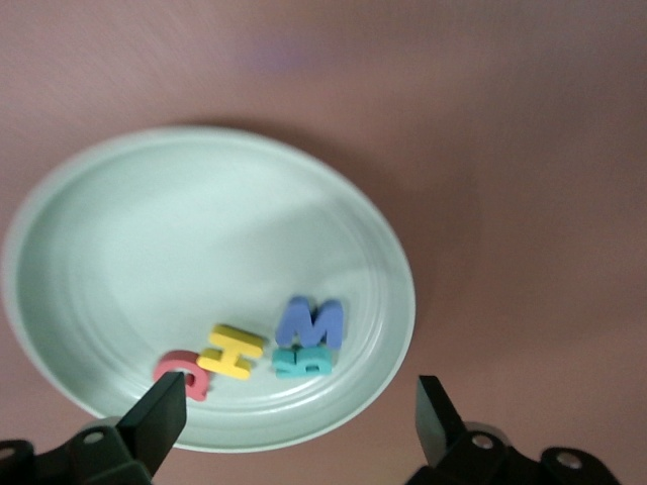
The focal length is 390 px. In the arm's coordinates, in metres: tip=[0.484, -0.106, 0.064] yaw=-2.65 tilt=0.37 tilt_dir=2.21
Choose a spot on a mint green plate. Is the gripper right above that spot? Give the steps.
Mint green plate: pixel (169, 232)
Where the gripper would land: (301, 311)
Error right in the picture ~ -0.065 m
Error up in the picture ~ 0.048 m
Picture right, in the arm's axes = (cos(yaw), sin(yaw)) = (cos(-2.65), sin(-2.65)) = (-0.882, -0.472)
Picture up, in the arm's axes = (-sin(yaw), cos(yaw)) = (0.472, -0.882)
Move = error right * picture right + error up * picture up = -0.065 * (-0.882, -0.472) + 0.048 * (0.472, -0.882) = (0.080, -0.012) m
Goal = tip + move = (0.484, -0.106) + (0.080, -0.012) = (0.564, -0.118) m
Distance to move = sqrt(0.080**2 + (-0.012)**2) = 0.081 m
Lined up (within 0.02 m)? 0.081 >= 0.02, so no
